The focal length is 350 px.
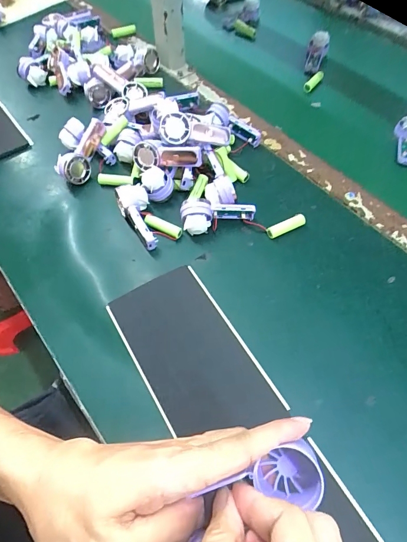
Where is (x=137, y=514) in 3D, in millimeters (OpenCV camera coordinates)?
(-36, 133, 191)

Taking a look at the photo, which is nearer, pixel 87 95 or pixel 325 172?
pixel 325 172

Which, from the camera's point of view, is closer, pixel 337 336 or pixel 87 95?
pixel 337 336

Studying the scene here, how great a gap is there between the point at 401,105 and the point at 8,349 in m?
1.25

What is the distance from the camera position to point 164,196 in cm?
47.1

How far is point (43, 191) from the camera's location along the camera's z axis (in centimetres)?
51.4

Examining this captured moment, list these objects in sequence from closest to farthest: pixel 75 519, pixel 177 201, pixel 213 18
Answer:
pixel 75 519, pixel 177 201, pixel 213 18

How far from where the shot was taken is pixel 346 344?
371mm

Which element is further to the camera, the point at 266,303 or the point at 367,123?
the point at 367,123

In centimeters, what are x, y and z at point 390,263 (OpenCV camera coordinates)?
(22.5, -0.9, 42.2)

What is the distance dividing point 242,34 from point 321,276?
0.59 metres

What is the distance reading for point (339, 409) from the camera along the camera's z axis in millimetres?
339

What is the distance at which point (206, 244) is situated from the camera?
1.457ft

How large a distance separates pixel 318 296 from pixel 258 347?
0.10 meters

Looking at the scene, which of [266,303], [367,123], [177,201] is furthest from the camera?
[367,123]

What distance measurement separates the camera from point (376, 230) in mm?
451

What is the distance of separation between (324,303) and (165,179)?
0.26 metres

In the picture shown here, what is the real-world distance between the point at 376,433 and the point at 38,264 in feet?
1.35

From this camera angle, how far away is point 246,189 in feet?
1.62

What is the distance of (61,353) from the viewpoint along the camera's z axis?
368 millimetres

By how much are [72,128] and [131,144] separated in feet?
0.32

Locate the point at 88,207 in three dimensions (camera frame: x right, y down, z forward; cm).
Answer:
(-16.1, -8.9, 48.8)

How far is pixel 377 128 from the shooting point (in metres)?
0.66
